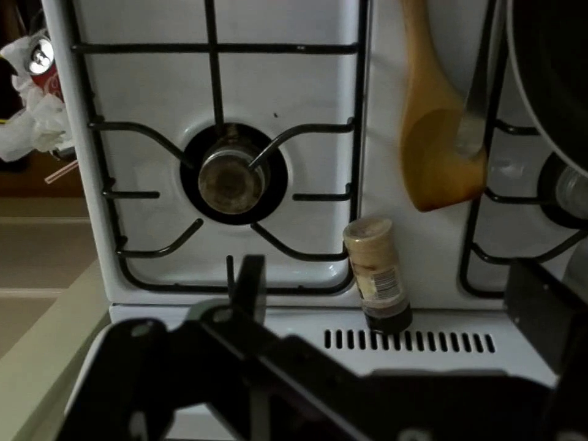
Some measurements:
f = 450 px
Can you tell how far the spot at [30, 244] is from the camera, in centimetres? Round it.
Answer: About 120 centimetres from the camera.
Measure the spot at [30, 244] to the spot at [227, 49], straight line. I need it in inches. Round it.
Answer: The distance is about 42 inches.
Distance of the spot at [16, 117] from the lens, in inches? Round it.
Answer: Looks like 25 inches.
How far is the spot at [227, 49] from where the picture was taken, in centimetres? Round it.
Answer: Roughly 37 centimetres from the viewpoint.
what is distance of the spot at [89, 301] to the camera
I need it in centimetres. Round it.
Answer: That's 65 centimetres.
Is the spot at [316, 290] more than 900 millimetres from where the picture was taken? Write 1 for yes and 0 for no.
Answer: 0
